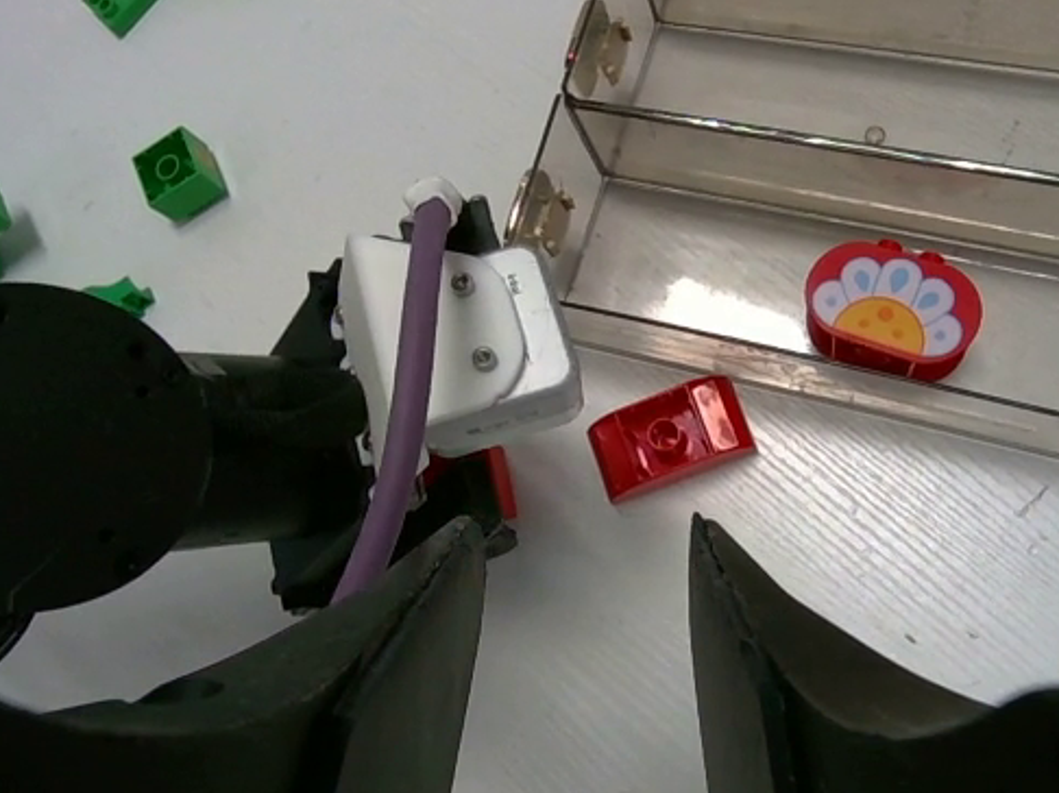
Query: To widen the gap between the green lego seen at (181, 181) and the red square plastic brick seen at (672, 436) by nudging only the red square plastic brick seen at (672, 436), which side of the red square plastic brick seen at (672, 436) do you touch, left or right, in the camera's view?
Result: Left
Query: Which direction should a lid resting on the red square plastic brick seen at (672, 436) be shifted in the image to cover the green lego seen at (181, 181) instead, right or left?
Result: Left
